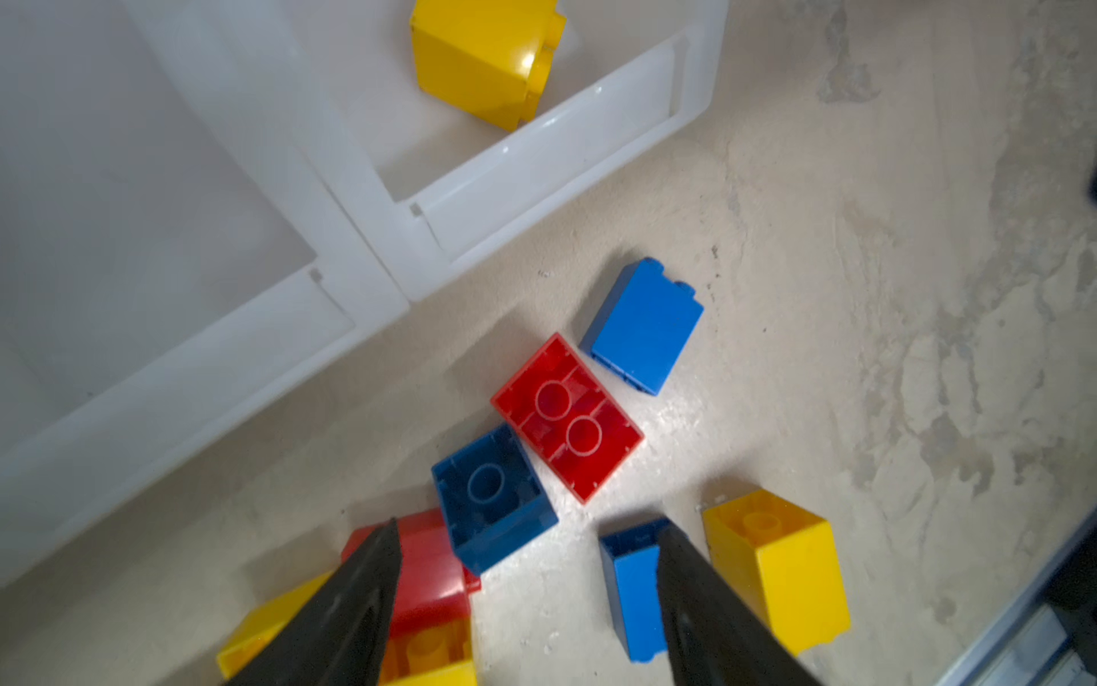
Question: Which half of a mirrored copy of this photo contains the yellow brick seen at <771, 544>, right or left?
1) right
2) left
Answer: 2) left

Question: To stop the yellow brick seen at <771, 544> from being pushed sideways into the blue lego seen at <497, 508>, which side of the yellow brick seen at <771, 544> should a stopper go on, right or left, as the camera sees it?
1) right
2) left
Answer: 2) left

